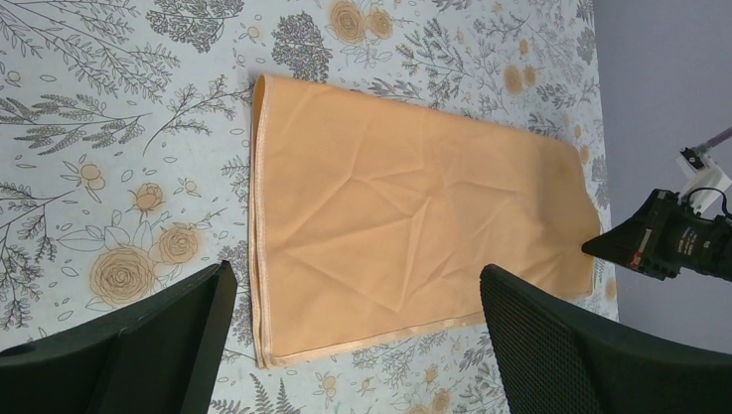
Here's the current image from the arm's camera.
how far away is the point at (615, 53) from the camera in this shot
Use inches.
29.0
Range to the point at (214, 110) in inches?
12.8
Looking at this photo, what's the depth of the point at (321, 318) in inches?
14.9
